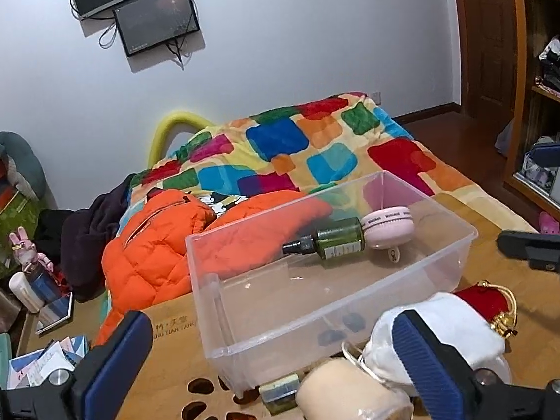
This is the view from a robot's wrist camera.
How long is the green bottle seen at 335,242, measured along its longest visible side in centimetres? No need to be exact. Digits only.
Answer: 9
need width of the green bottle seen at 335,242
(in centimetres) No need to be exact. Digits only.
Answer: 3
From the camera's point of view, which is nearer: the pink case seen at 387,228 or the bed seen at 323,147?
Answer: pink case
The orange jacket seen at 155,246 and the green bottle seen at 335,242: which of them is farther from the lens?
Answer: orange jacket
